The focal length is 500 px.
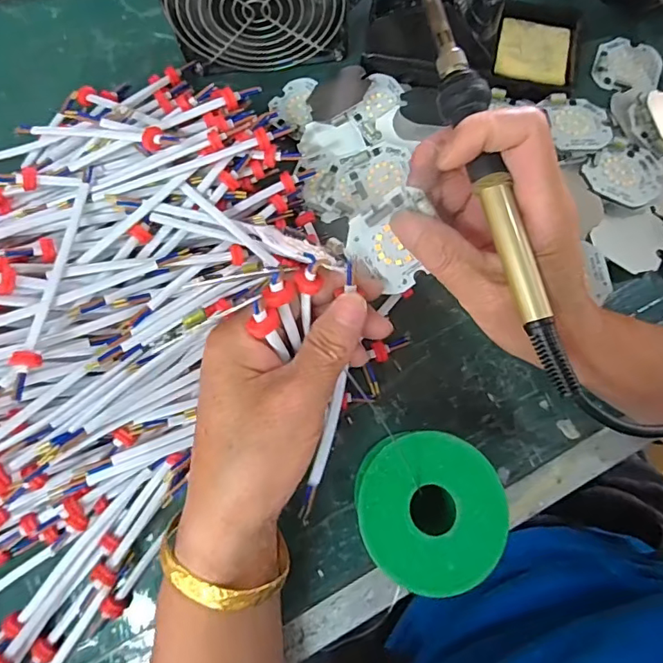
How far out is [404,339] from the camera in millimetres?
325

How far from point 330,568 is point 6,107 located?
39.6 cm

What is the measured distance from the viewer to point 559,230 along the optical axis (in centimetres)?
20.8

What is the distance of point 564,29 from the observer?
335 mm

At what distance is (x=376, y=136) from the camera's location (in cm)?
33.0

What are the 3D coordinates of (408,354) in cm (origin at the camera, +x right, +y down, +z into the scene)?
(4.9, 1.1, 32.5)

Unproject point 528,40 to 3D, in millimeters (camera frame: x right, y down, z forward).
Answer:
(143, -213, 335)

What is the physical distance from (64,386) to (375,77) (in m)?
0.28

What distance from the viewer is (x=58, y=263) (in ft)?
0.85

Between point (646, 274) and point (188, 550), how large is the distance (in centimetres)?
31.1

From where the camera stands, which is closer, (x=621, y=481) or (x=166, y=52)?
(x=166, y=52)

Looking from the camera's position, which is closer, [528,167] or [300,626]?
[528,167]

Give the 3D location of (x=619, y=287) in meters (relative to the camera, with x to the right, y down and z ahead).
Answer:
(0.185, -0.031, 0.319)

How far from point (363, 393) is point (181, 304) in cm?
12.3

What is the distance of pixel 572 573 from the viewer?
1.152 ft

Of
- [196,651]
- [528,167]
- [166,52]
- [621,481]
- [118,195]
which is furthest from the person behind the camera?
[621,481]

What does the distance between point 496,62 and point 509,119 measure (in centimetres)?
19.0

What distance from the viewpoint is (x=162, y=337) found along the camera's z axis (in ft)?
0.95

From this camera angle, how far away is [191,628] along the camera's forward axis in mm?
232

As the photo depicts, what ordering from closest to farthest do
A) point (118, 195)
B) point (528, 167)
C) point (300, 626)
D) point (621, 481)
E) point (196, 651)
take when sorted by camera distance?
point (528, 167), point (196, 651), point (118, 195), point (300, 626), point (621, 481)

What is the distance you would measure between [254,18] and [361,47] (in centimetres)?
8.0

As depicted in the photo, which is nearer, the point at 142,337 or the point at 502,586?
the point at 142,337

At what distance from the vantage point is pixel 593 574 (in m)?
0.34
